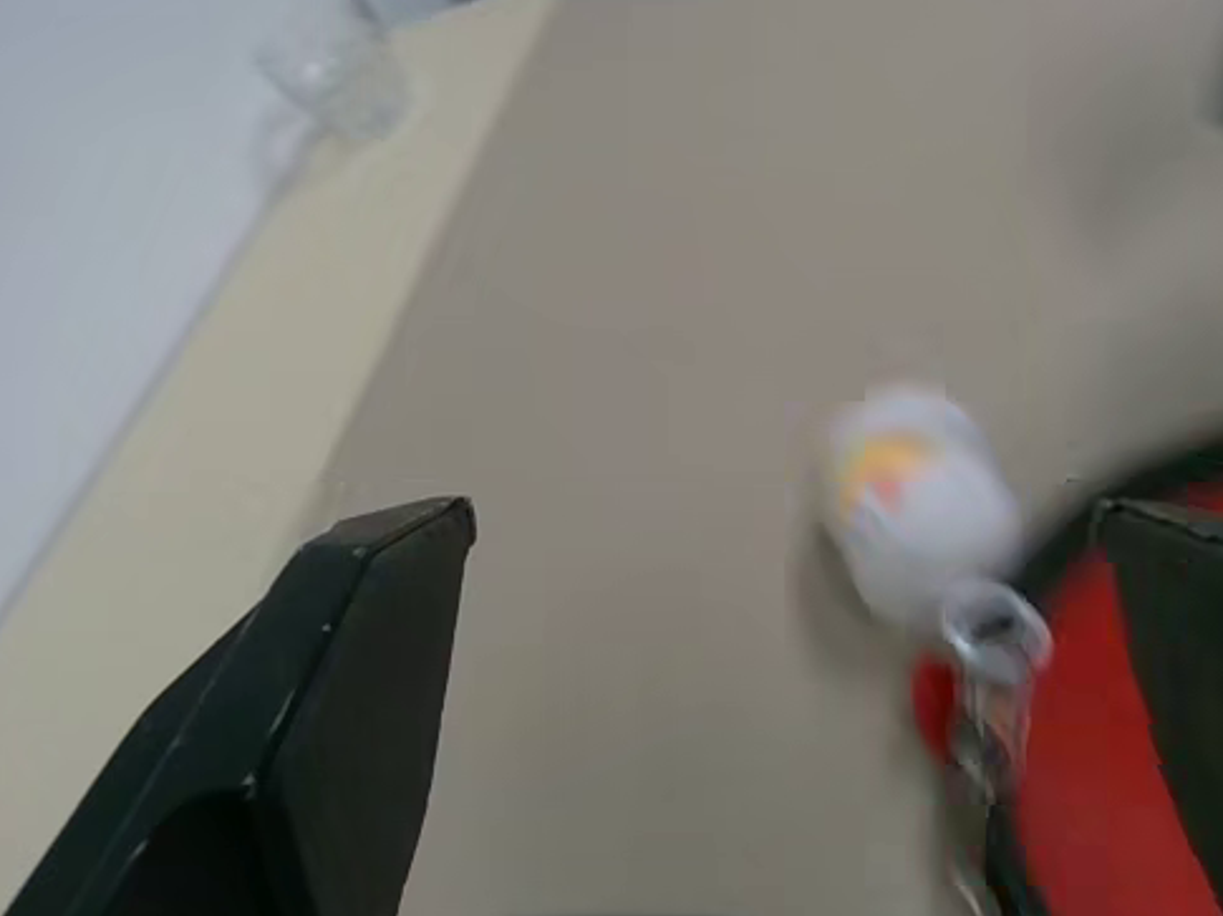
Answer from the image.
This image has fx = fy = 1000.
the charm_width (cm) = 5
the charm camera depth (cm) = 24
